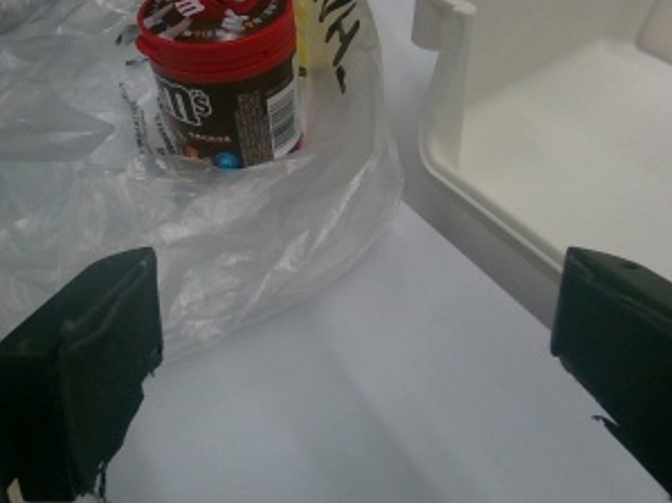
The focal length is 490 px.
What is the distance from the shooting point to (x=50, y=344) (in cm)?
6.2

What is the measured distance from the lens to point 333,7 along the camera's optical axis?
25.7cm

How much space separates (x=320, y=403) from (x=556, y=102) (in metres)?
0.211

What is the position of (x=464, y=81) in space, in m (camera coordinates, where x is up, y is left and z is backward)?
(0.068, -0.051, -0.198)

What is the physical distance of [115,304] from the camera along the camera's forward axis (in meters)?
0.076

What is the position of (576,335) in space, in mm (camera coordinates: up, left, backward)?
(-15, -43, -90)

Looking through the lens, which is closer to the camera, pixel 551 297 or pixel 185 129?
pixel 551 297

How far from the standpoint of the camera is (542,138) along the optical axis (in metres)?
0.254

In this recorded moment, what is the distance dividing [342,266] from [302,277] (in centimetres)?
2.1

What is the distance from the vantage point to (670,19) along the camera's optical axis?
0.947ft

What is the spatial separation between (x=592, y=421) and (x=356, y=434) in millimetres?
80

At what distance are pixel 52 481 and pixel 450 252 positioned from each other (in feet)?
0.568

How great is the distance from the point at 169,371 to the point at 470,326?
0.114 m

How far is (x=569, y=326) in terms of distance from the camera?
92mm

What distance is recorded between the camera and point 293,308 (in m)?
0.191

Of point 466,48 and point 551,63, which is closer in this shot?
point 466,48

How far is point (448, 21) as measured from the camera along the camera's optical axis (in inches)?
7.31

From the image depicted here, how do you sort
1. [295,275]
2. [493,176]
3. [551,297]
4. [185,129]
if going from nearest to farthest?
1. [295,275]
2. [551,297]
3. [185,129]
4. [493,176]

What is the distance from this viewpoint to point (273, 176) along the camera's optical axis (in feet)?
0.651

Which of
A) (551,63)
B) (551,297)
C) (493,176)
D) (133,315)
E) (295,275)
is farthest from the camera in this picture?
(551,63)

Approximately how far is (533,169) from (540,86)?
71 millimetres

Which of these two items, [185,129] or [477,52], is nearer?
[185,129]

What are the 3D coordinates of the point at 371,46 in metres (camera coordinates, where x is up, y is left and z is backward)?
(0.090, -0.016, -0.212)
